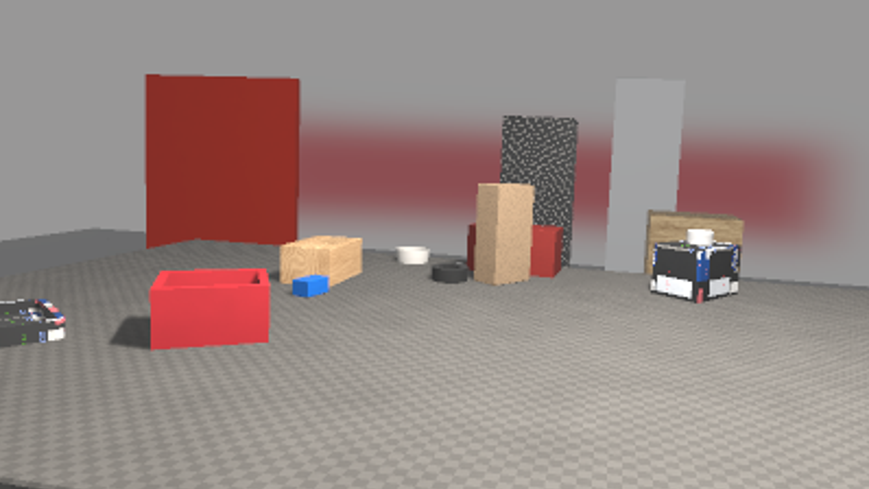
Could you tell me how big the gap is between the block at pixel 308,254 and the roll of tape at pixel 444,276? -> 4.2 inches
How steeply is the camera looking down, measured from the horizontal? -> 9 deg
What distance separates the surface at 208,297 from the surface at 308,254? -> 10.2 inches
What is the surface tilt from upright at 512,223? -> 0 deg
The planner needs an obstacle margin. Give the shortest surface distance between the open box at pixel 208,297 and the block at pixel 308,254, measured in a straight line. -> 6.3 inches
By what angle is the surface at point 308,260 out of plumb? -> 1 deg
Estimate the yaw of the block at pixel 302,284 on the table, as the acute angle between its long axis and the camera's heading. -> 30 deg
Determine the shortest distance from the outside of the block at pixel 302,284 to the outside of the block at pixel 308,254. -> 0.8 inches
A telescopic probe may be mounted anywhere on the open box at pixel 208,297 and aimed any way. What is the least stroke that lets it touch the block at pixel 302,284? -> 3.8 inches
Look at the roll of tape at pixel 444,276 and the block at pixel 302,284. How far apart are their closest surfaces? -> 6.0 inches
